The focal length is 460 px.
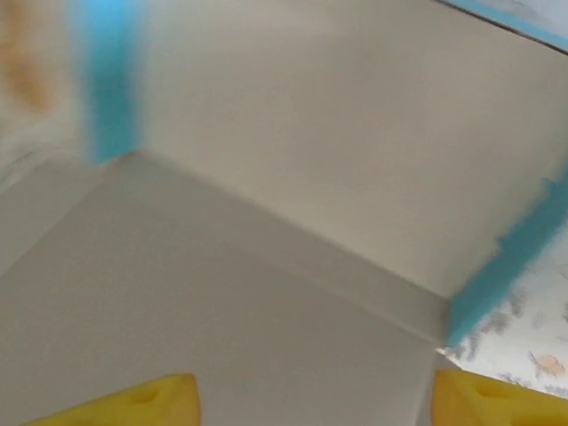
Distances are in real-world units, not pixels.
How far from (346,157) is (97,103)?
0.393 ft

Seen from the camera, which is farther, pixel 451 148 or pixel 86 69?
pixel 86 69

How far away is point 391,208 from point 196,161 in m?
0.106

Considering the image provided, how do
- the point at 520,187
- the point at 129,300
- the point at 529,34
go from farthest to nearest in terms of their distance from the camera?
the point at 129,300 → the point at 520,187 → the point at 529,34

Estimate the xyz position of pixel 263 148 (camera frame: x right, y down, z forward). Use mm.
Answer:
(-10, -31, 221)

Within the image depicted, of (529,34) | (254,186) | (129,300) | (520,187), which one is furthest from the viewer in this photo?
(254,186)

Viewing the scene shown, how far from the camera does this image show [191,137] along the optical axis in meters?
0.236

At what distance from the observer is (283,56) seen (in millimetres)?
190

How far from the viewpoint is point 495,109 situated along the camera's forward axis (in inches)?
6.54

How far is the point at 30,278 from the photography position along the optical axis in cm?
19.7

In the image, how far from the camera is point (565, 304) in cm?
19.9

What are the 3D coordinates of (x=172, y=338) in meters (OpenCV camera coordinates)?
(-0.046, 0.052, 0.191)

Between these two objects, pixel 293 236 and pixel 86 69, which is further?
pixel 293 236

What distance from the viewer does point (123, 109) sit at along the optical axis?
231 millimetres

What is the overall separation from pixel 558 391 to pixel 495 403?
0.664 feet

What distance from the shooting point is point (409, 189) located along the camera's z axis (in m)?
0.200

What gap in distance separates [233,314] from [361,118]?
10.2 cm

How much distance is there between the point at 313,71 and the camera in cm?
18.9

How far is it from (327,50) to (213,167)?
9.1 cm

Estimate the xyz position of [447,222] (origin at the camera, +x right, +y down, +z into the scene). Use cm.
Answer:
(7.4, 0.4, 20.1)

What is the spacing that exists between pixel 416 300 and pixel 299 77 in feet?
0.399

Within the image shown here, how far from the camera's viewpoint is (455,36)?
0.519ft

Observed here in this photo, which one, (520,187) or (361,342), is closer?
(520,187)
